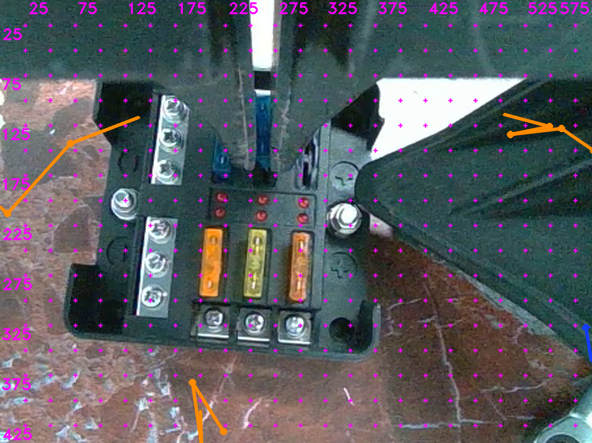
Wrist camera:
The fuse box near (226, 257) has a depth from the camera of 5.9 in.
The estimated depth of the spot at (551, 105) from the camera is 4.8 in.
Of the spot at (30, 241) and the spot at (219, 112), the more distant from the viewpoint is the spot at (30, 241).
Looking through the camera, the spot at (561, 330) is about 4.0 in away.
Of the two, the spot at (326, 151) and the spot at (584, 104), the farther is the spot at (326, 151).
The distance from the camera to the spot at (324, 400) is 6.6 in.
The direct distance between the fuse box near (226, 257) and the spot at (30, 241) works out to 3.0 in.
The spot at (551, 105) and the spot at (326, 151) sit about 2.5 in from each other.
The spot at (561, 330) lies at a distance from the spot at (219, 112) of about 3.1 in.
